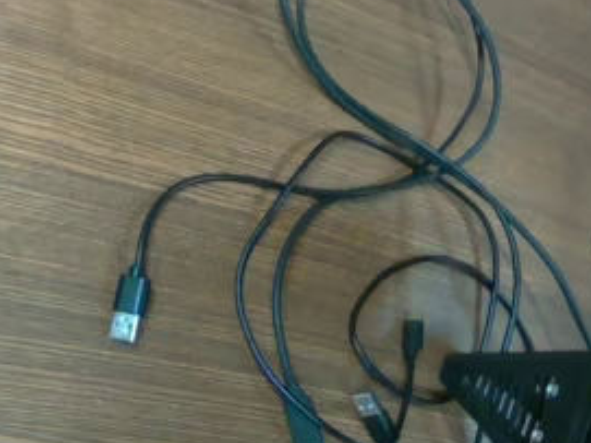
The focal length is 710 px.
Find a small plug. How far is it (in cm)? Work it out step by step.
Pixel: (131, 289)
Edges: (122, 341), (137, 267)
Size in pixels = sqrt((137 - 122)**2 + (341 - 267)**2) = 76 px
True size ~ 3.4 cm
Distance = focal length * true size / size in pixels = 710 * 3.4 / 76 = 31.8 cm
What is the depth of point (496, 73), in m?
0.449
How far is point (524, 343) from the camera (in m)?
0.421
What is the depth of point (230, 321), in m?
0.345
